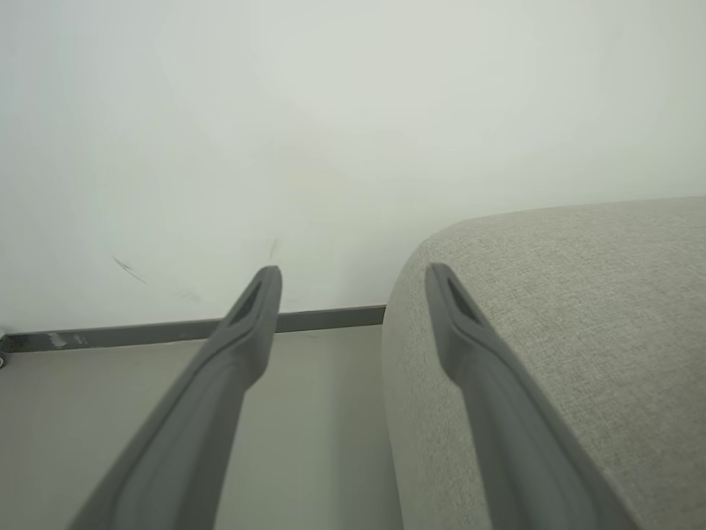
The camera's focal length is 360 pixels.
Next: pixel (36,397) or pixel (626,61), which is closer to the camera?
Answer: pixel (626,61)
Next: pixel (209,410) or pixel (119,65), which is closer to the camera?
Answer: pixel (209,410)
Next: pixel (259,249) or pixel (428,114), which is closer to the camera?
Answer: pixel (428,114)
What's the spatial distance between pixel (29,428) and pixel (119,65)? Use centimetres. Number only.
Answer: 62.2
At what distance from the camera does pixel (29,428) appear? Use centimetres. Number only.
Answer: 58.4
dist pixel (428,114) to pixel (626,61)? Use centimetres. Number only.
Answer: 29.1
what's the real distance pixel (259,249) to pixel (36,397)
Use centimetres. Number only.
Answer: 51.8
